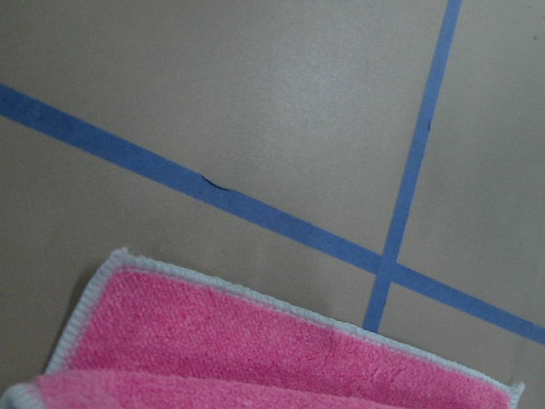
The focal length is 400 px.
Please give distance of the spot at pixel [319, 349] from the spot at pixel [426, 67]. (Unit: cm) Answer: 16.2 centimeters
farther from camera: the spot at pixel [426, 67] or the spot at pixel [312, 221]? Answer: the spot at pixel [426, 67]
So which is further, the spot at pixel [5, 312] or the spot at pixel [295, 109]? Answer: the spot at pixel [295, 109]
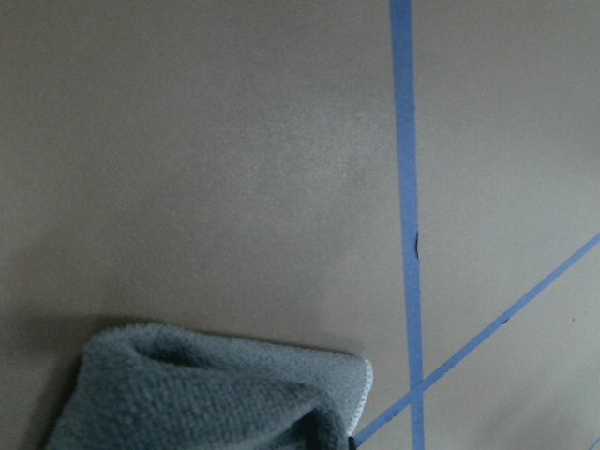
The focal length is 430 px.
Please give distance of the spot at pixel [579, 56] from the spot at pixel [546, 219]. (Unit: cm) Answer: 9.5 centimeters
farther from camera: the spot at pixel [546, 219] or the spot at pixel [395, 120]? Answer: the spot at pixel [546, 219]
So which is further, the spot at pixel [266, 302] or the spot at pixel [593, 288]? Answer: the spot at pixel [593, 288]
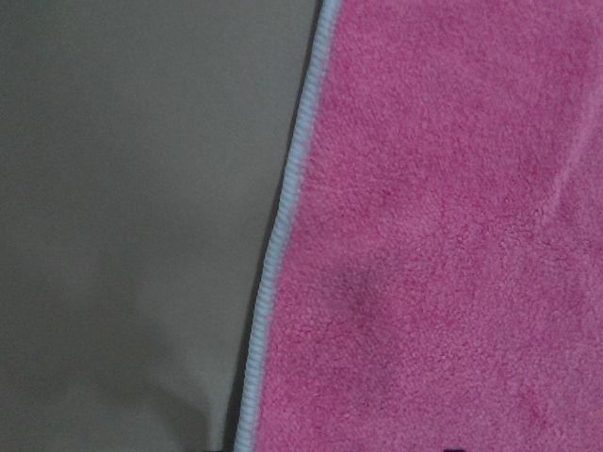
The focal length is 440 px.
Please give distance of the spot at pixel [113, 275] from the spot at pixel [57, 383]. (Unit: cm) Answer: 3.9 centimeters
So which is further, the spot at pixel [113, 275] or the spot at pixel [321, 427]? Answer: the spot at pixel [321, 427]
